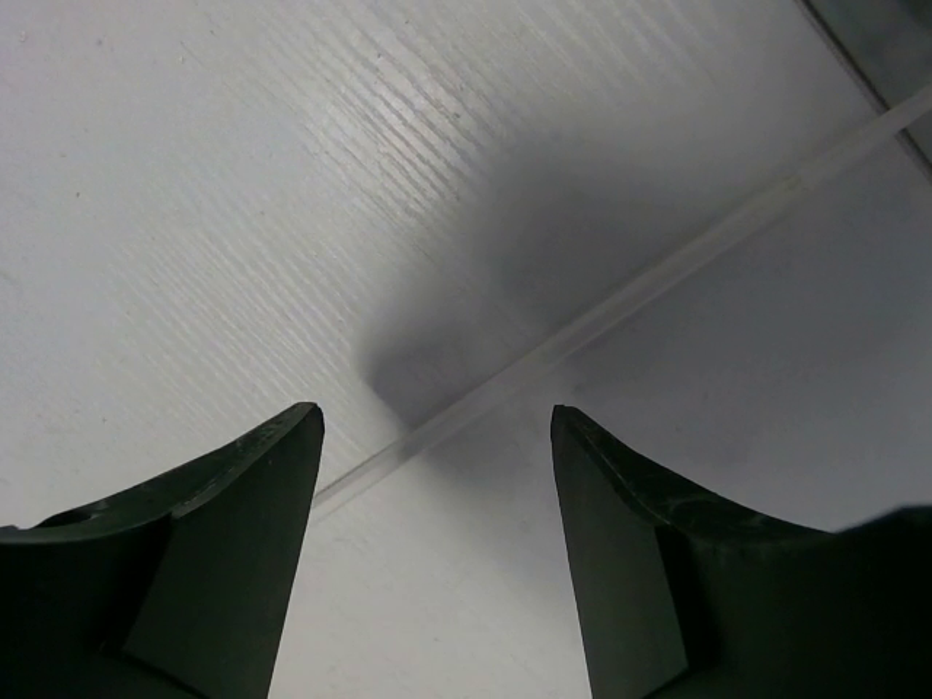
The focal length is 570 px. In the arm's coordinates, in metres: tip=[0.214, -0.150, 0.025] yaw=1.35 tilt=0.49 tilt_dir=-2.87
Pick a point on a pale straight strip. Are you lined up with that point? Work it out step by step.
Pale straight strip: at (765, 207)
Going straight down, the gripper lands at: (452, 385)
Error right in the picture ≈ 0.072 m
Error up in the picture ≈ 0.054 m
Picture right, in the arm's axes = (cos(yaw), sin(yaw)) = (cos(1.35), sin(1.35)) = (0.219, 0.976)
Picture up, in the arm's axes = (-sin(yaw), cos(yaw)) = (-0.976, 0.219)
Move = error right × picture right + error up × picture up = 0.072 × (0.219, 0.976) + 0.054 × (-0.976, 0.219) = (-0.037, 0.082) m
New position = tip + move = (0.214, -0.150) + (-0.037, 0.082) = (0.177, -0.068) m
Length of the move = √((-0.037)² + 0.082²) = 0.090 m
Lined up (within 0.02 m)? 0.090 ≥ 0.02, so no
